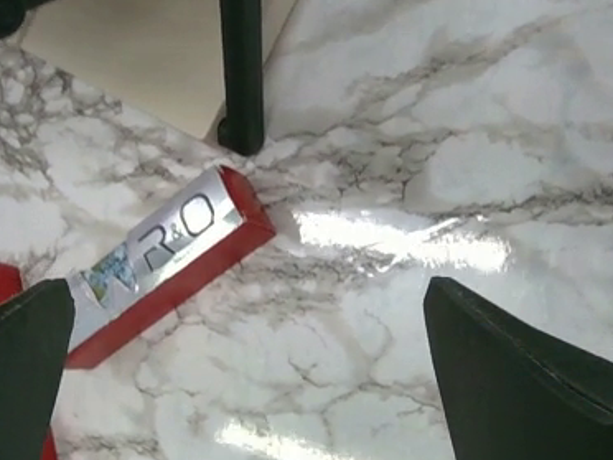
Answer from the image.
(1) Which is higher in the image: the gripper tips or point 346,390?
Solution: the gripper tips
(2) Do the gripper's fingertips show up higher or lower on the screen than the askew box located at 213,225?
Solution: lower
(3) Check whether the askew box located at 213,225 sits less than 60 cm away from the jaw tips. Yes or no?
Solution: yes
